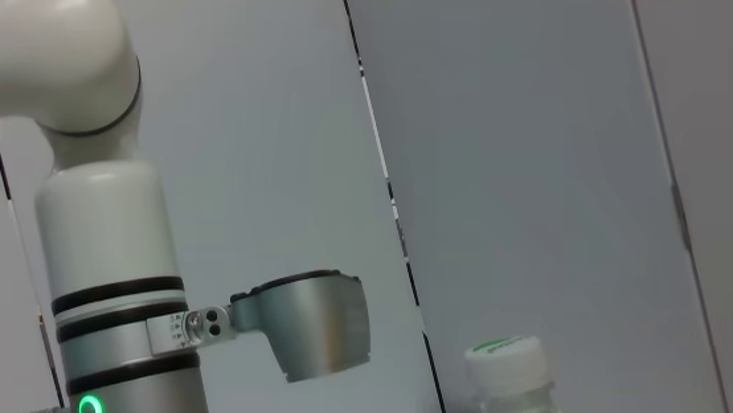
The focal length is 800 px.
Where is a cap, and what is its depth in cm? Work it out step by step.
Pixel: (504, 366)
Edges: (471, 375), (546, 357)
Span in pixels = √((546 − 471)² + (375 − 357)²) = 77 px
Real span ≈ 3.0 cm
Distance from the camera = focal length × real span ÷ span in pixels = 800 × 3.0 ÷ 77 = 31.2 cm
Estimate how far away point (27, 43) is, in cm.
34.4
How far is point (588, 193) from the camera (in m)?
0.638
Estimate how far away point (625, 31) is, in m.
0.566
